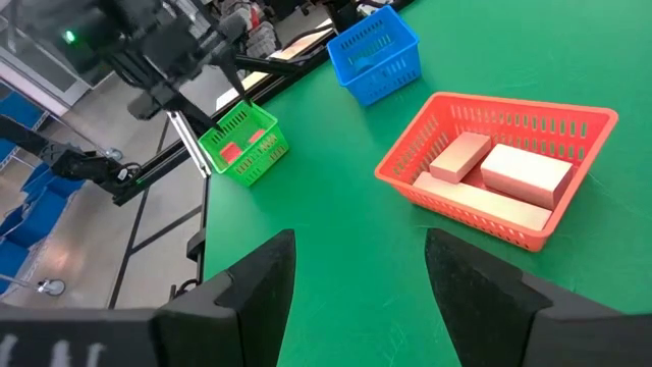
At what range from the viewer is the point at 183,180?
3.124 metres

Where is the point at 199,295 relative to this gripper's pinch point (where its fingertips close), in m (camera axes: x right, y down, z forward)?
(-0.035, 0.002, -0.047)

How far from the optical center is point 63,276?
335.0 cm

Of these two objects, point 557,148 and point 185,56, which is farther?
point 185,56

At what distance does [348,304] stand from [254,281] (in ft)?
0.857

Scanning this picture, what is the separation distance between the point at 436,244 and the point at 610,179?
249mm

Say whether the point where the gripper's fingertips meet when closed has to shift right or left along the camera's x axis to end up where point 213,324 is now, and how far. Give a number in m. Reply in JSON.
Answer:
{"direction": "left", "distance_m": 0.028}

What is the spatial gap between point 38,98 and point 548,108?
19.257 feet

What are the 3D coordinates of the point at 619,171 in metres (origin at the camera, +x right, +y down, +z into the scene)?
(0.228, -0.012, 0.254)

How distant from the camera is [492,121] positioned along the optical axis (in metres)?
0.302

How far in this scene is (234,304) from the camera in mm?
59

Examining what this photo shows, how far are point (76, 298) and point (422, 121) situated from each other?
3665 millimetres

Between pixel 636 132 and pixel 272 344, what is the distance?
0.334m

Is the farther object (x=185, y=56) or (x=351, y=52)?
(x=351, y=52)

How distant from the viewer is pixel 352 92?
44.4 centimetres

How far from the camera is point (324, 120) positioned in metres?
0.517

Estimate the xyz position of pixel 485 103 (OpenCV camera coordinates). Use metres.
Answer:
(0.142, -0.074, 0.293)

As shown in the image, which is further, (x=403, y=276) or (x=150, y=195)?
(x=150, y=195)

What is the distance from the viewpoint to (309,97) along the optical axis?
587 millimetres

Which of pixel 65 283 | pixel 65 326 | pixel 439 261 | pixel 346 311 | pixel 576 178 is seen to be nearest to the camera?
pixel 65 326

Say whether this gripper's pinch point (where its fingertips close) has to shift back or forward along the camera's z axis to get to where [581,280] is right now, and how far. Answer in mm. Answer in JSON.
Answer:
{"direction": "forward", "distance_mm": 118}

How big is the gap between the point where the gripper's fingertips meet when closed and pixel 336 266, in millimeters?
242

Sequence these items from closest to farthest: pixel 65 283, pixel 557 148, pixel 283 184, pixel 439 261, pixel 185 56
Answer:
pixel 439 261 → pixel 557 148 → pixel 185 56 → pixel 283 184 → pixel 65 283

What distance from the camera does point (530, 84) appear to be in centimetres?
35.1

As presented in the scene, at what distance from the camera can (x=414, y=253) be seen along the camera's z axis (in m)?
0.307

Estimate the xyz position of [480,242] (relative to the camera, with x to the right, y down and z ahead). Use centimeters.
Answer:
(13.1, 4.7, 28.0)

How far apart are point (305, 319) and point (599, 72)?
0.374 meters
